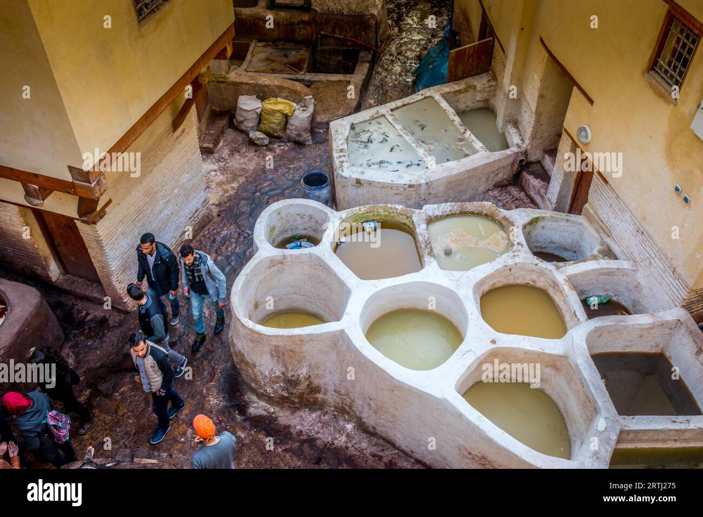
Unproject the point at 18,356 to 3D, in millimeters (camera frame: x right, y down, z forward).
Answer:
(-4195, 1235, 7727)

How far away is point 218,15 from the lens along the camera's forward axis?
859cm

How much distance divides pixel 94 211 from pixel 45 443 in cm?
275

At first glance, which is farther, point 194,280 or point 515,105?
point 515,105

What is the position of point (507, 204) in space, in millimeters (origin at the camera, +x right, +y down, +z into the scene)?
(2563, -884, 10086)

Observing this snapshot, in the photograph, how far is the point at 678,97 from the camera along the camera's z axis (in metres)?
6.64

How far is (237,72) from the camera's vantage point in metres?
12.7

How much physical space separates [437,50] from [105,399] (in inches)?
392

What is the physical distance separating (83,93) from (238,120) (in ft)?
20.2

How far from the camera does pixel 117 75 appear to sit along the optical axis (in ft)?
22.2

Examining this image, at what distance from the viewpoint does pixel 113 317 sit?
8906mm

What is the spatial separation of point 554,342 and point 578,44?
162 inches

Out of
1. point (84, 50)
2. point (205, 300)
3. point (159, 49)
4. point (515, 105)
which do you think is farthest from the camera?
point (515, 105)

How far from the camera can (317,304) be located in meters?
8.80

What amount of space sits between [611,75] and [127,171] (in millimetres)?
6357

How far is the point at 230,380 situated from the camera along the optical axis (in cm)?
827

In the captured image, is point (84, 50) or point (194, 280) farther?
point (194, 280)

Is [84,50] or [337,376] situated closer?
[84,50]

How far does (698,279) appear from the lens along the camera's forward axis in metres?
6.85

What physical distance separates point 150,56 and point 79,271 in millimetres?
3563

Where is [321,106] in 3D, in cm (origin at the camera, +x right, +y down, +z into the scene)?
(-63, -319, 1288)

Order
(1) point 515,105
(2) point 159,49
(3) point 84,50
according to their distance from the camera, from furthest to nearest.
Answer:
1. (1) point 515,105
2. (2) point 159,49
3. (3) point 84,50

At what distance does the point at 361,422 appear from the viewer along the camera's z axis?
7820 millimetres
